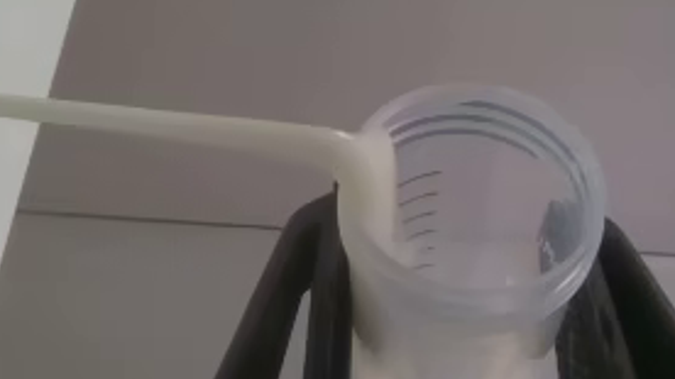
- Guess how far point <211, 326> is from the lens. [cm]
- About 116.1cm from the camera.
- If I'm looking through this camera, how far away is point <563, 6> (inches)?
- It's 42.8in away.
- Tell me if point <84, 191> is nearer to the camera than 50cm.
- no
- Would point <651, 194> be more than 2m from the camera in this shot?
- no
